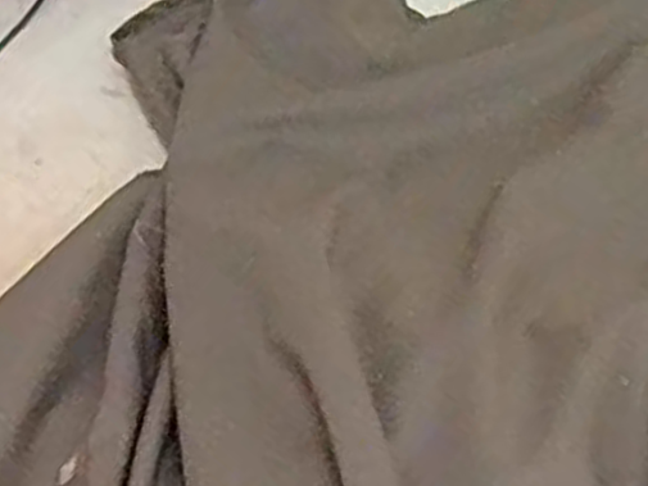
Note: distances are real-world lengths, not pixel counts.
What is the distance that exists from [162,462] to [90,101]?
26.8 cm

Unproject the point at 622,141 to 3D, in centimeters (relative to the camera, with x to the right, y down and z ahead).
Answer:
(13.5, -4.7, 47.6)

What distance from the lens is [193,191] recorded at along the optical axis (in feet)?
1.492

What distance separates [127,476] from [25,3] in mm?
369

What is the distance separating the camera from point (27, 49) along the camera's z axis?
0.581 metres

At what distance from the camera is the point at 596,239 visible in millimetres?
421

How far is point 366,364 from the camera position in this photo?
35.8 cm

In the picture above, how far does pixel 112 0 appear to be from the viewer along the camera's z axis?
62.1 centimetres

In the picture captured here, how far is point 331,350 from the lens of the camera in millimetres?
364

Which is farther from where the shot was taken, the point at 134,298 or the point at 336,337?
the point at 134,298

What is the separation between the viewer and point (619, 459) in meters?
0.340

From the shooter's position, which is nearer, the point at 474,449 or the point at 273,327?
the point at 474,449

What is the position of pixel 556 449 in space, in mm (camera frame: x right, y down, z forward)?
(73, 65, 337)

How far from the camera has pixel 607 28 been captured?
0.526 metres

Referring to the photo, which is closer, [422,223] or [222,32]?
[422,223]

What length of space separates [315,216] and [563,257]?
0.331 feet

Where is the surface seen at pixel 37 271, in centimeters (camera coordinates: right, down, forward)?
(-12.6, 1.3, 43.8)

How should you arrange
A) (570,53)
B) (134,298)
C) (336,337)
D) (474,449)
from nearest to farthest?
(474,449) < (336,337) < (134,298) < (570,53)

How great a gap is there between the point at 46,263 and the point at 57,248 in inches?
0.45

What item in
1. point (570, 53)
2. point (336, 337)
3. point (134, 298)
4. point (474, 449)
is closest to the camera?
point (474, 449)

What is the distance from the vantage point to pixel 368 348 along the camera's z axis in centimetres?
36.5

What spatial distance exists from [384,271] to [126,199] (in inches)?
5.64

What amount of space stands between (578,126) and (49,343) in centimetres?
26.1
